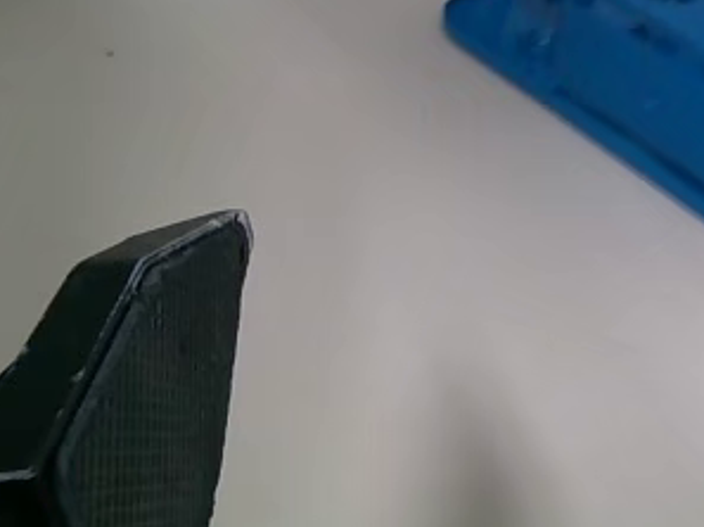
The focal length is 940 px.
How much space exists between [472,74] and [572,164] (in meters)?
0.045

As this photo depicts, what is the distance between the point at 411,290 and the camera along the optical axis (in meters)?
0.209

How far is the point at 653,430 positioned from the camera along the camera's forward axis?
184 mm

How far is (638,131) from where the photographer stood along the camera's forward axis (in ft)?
0.764

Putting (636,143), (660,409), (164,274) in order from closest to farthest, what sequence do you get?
(164,274), (660,409), (636,143)

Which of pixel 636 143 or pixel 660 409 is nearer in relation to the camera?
pixel 660 409

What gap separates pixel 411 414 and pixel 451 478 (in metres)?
0.016

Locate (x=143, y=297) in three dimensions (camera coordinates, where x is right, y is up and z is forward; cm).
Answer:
(-1.6, -0.3, 7.8)

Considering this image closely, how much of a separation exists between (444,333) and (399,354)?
12 mm

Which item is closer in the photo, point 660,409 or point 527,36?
point 660,409

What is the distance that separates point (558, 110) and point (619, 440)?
0.344 ft

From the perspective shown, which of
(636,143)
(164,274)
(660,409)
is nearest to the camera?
(164,274)

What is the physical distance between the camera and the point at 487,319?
204mm

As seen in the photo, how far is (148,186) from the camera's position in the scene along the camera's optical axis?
0.754 feet

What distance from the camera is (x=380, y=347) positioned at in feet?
0.649

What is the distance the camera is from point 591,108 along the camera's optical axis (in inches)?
9.78

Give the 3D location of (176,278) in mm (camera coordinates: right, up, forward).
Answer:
(-15, -1, 85)

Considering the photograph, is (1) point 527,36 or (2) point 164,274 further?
(1) point 527,36

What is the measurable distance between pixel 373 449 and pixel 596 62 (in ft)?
0.387

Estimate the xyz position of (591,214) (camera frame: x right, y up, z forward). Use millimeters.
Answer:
(60, 12, 228)

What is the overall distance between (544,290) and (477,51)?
0.091 m

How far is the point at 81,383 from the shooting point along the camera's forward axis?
0.228 feet

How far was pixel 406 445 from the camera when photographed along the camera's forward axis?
7.13 inches
